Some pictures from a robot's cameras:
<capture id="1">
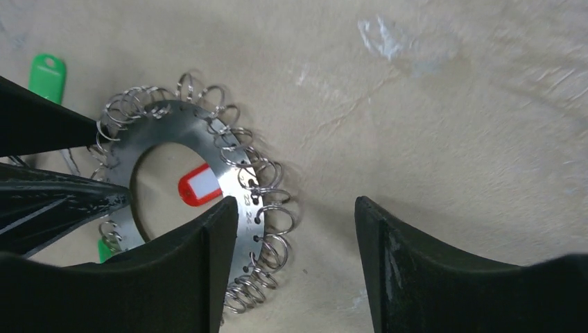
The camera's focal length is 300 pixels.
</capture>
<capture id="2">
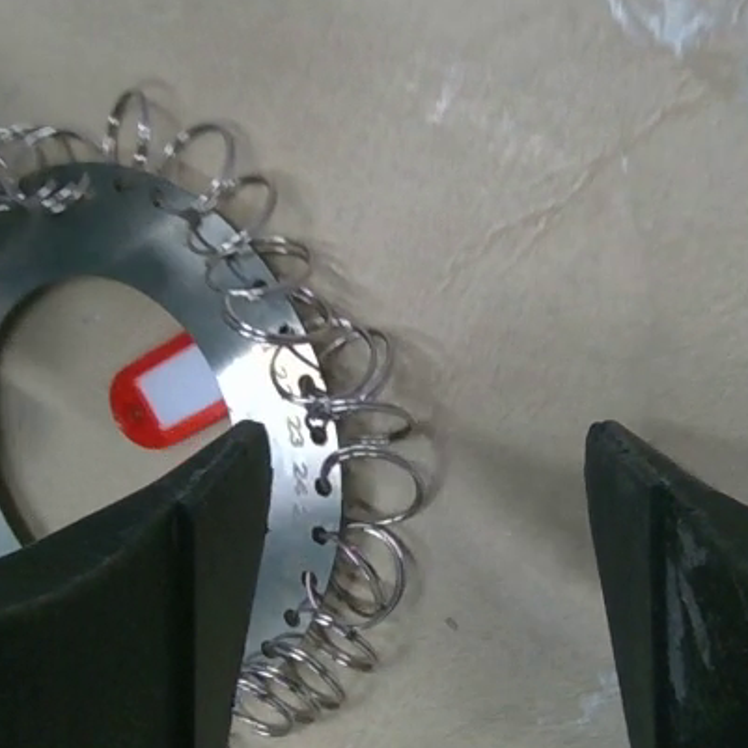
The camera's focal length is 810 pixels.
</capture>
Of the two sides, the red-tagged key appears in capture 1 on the left.
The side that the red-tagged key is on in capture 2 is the left.
